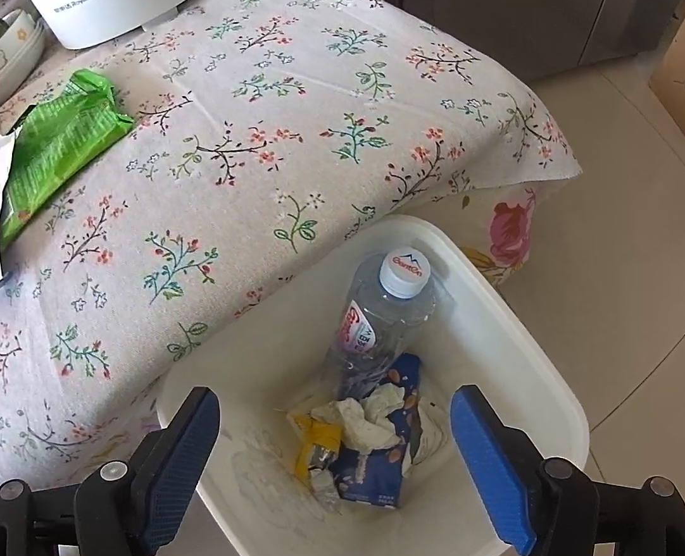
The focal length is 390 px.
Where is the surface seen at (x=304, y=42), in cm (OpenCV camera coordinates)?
(-2.9, -18.8, 26.9)

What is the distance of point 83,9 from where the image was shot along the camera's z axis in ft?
0.826

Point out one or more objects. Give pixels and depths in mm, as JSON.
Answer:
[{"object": "white bin", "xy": [537, 352], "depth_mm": 215}, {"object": "yellow wrapper", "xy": [315, 447], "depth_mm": 346}, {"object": "blue carton", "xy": [378, 472], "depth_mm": 382}, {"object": "plastic bottle", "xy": [385, 314], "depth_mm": 258}]

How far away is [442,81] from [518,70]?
1.408 feet

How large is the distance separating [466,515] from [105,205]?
1.146 feet

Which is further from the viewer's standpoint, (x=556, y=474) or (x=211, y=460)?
(x=211, y=460)

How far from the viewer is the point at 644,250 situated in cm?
50.5

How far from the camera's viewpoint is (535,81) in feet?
2.091

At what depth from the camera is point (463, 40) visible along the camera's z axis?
43.2 centimetres

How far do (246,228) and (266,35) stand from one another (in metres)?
0.195

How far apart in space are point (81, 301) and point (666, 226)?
81.2 centimetres

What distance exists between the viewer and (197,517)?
1.374 ft

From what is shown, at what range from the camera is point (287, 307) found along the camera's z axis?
0.264 metres

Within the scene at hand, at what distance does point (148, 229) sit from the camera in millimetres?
212

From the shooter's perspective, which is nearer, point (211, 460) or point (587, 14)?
point (211, 460)

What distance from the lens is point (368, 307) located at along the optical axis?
0.860ft

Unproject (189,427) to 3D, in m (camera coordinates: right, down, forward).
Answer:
(-0.039, 0.038, 0.089)

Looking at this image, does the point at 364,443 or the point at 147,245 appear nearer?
the point at 147,245
